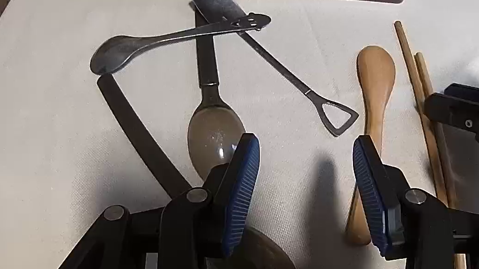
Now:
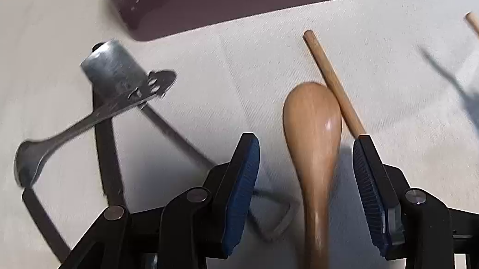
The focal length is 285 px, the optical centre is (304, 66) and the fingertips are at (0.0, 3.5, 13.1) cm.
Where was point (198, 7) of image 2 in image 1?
out of view
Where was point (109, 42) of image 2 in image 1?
out of view
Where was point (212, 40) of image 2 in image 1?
[297, 6]
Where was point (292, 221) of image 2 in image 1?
[356, 125]
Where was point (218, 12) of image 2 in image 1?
out of view
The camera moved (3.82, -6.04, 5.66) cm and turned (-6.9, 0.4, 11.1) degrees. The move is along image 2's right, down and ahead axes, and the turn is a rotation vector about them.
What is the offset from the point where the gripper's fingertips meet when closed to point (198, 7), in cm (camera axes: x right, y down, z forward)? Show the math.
Match in image 1: out of view, so can't triangulate
Depth: about 16.1 cm
Right of the camera: about -6.4 cm
Down from the camera: about -3.6 cm
Offset = (right, down, depth) - fingertips = (-6.4, -3.6, 16.1) - (0.0, 3.5, 13.1) = (-6.4, -7.1, 3.0) cm
Would the fingertips close on that exact spot? no
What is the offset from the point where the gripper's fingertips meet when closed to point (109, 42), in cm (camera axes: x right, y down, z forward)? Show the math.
Match in image 1: out of view, so can't triangulate
Depth: about 15.4 cm
Right of the camera: about -12.7 cm
Down from the camera: about -1.5 cm
Offset = (right, down, depth) - fingertips = (-12.7, -1.5, 15.4) - (0.0, 3.5, 13.1) = (-12.7, -5.0, 2.3) cm
Would the fingertips close on that exact spot? no
